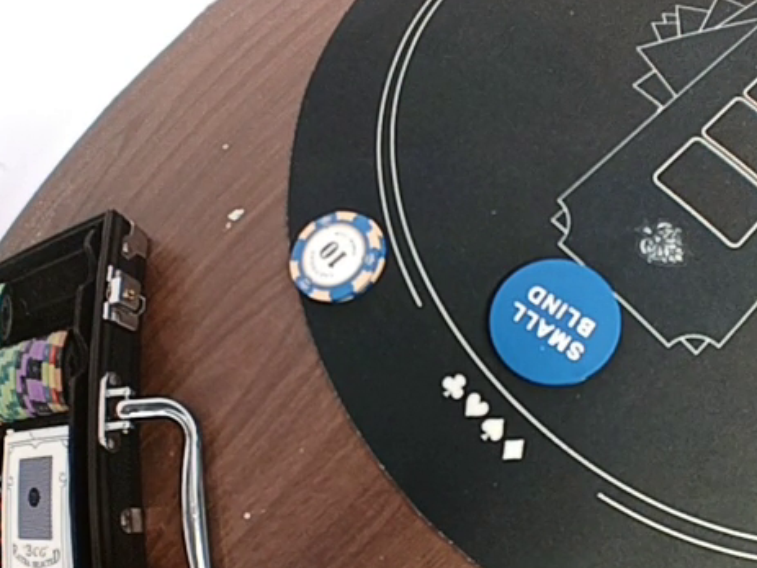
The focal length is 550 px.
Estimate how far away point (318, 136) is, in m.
0.250
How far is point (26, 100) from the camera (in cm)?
26.8
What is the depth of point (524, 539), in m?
0.187
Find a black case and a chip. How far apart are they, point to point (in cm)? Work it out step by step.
Black case: pixel (85, 285), depth ≈ 21.8 cm
Chip: pixel (339, 252), depth ≈ 22.0 cm
Offset in the image plane ≈ 12.3 cm
Depth offset = 22.0 - 21.8 = 0.2 cm
Distance = √(offset in the image plane² + depth offset²) = √(12.3² + 0.2²) = 12.3 cm
